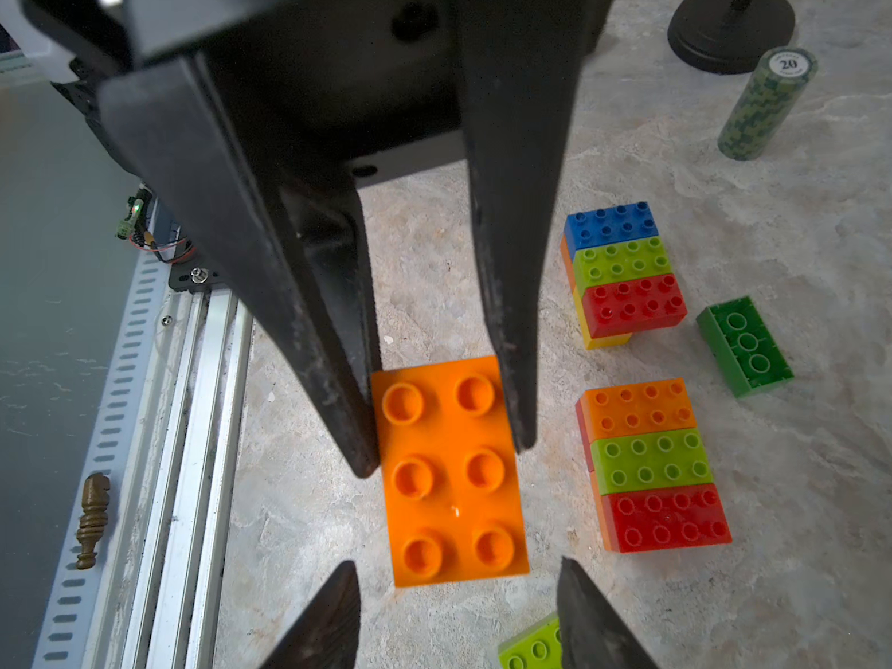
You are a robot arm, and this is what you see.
Q1. alignment move for the green patterned can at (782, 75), in cm? Digits only. Count right and up as positive.
A1. [26.0, 13.8]

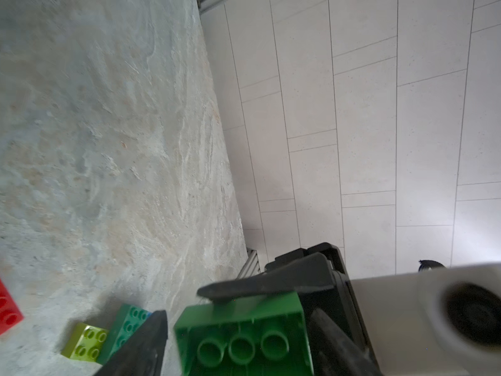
Q2. alignment move for the green brick at (88, 337), in cm? Digits only. Positive means right and up.
A2. [-17.5, -16.0]

